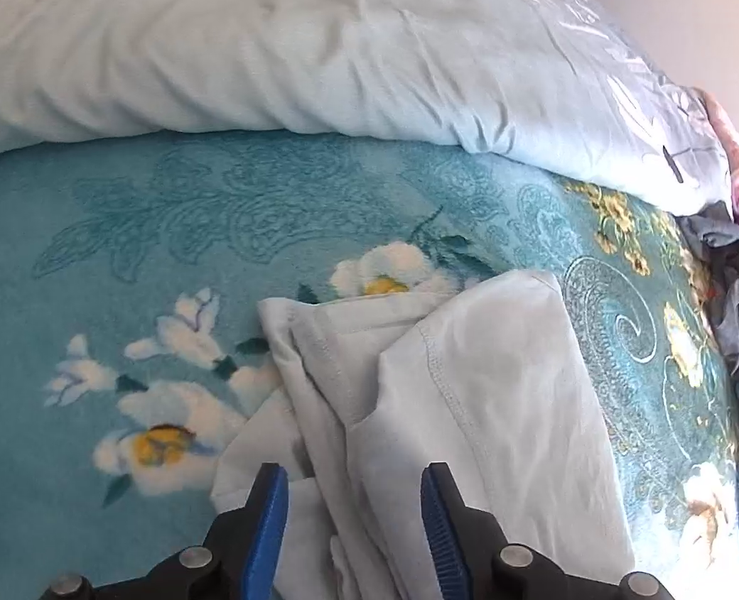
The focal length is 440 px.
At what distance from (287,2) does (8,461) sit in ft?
0.974

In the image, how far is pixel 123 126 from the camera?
0.641 ft

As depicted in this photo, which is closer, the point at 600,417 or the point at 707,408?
the point at 600,417

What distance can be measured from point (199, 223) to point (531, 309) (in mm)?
177

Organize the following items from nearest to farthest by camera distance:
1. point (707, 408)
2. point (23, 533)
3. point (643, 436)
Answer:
1. point (23, 533)
2. point (643, 436)
3. point (707, 408)

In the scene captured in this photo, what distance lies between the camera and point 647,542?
23.2cm

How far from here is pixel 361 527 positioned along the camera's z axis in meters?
0.148

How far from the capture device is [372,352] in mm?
185

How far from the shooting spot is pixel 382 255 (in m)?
0.241

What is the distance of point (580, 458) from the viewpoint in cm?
19.0

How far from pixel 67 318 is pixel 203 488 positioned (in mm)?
96

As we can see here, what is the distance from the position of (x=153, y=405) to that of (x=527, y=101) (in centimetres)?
33.7

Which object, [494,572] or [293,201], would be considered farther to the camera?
[293,201]

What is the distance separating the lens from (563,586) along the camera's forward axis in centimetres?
6.1

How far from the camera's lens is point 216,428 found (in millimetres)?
169

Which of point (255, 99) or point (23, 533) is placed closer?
point (23, 533)

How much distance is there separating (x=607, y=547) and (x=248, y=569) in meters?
0.191

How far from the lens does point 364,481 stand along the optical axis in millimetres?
147

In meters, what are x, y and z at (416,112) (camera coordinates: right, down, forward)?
(0.031, -0.122, 0.263)

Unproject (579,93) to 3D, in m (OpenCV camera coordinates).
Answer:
(0.207, -0.212, 0.365)

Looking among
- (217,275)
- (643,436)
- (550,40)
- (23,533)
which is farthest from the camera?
(550,40)

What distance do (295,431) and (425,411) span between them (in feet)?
0.183

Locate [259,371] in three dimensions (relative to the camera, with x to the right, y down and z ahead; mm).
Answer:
(-49, 31, 187)
